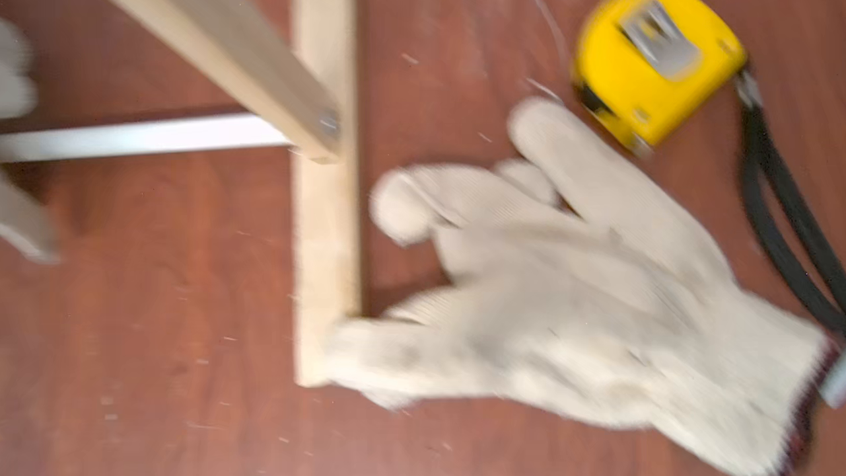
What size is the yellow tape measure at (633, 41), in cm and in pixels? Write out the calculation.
Real span ~ 5.9 cm
Endpoints: (600, 5), (695, 108)
Span in pixels = sqrt((695 - 600)**2 + (108 - 5)**2) = 140 px
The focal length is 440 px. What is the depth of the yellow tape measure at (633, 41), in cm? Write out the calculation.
Distance = focal length * real span / span in pixels = 440 * 5.9 / 140 = 18.5 cm
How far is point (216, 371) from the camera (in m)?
0.219
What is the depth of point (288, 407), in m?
0.211
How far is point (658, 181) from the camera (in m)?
0.201
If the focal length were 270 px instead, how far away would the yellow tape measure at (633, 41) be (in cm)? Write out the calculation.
Distance = focal length * real span / span in pixels = 270 * 5.9 / 140 = 11.4 cm
